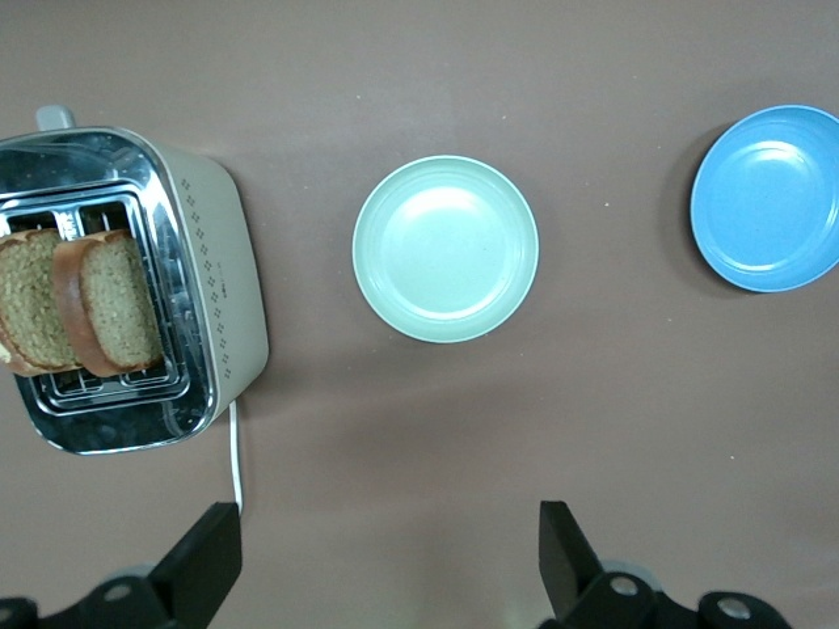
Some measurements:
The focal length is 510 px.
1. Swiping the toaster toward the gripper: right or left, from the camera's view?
right
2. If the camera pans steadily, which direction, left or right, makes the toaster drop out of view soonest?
right
